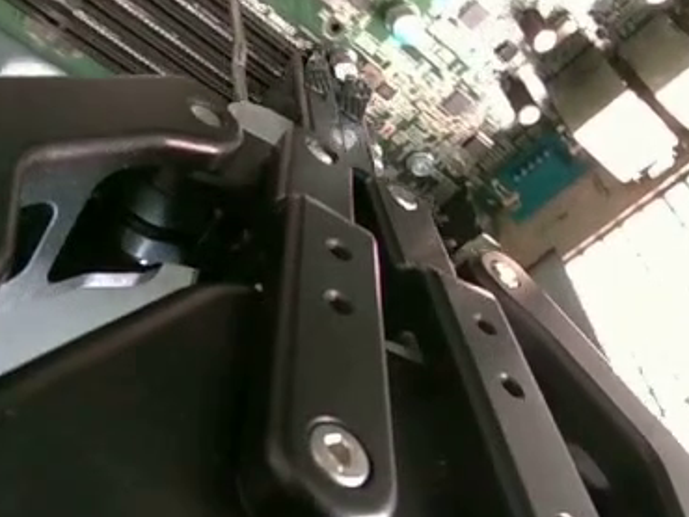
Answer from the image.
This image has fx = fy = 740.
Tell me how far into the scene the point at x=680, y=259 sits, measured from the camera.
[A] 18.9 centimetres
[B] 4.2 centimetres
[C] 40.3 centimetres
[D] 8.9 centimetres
[A] 18.9 centimetres
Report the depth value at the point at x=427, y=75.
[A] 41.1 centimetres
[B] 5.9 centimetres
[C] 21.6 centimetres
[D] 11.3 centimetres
[C] 21.6 centimetres
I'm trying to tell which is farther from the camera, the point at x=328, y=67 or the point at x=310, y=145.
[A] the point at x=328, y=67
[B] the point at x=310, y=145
[A] the point at x=328, y=67
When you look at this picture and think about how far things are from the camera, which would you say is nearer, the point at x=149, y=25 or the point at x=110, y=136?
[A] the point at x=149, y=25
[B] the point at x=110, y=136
[B] the point at x=110, y=136
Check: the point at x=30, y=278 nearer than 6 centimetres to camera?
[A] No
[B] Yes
[A] No
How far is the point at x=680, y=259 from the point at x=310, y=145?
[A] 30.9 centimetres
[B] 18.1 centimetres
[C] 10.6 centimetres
[C] 10.6 centimetres
